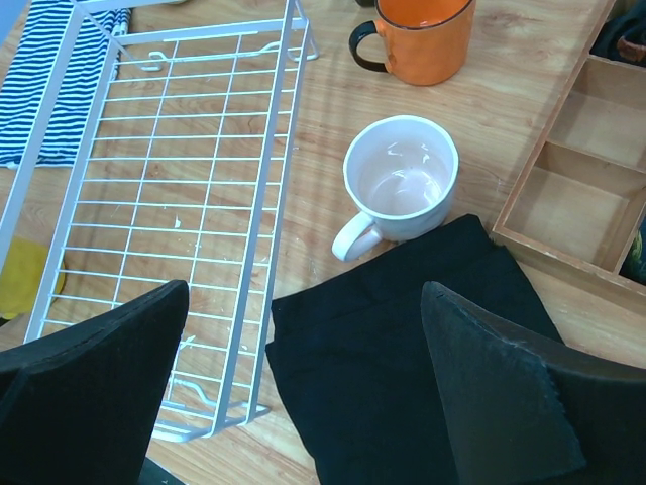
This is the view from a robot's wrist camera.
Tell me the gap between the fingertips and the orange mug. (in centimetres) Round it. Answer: About 29 centimeters.
